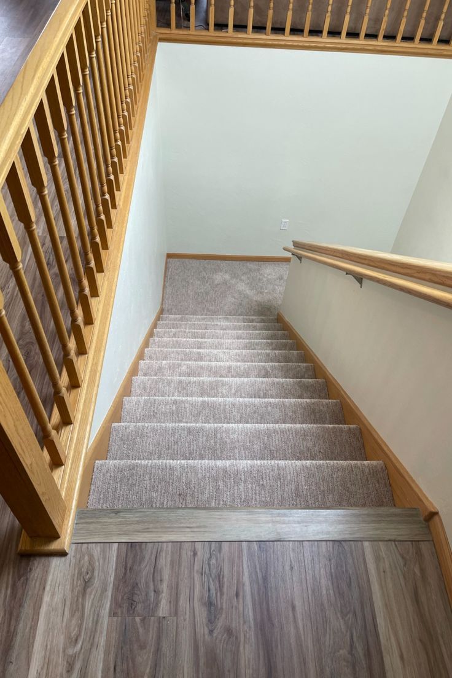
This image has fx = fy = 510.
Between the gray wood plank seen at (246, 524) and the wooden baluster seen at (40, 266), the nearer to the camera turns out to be the wooden baluster.
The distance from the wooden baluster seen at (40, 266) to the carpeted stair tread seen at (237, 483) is 0.9 m.
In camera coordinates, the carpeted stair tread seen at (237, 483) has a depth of 1.6 m.
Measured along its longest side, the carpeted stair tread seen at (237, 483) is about 0.9 m.
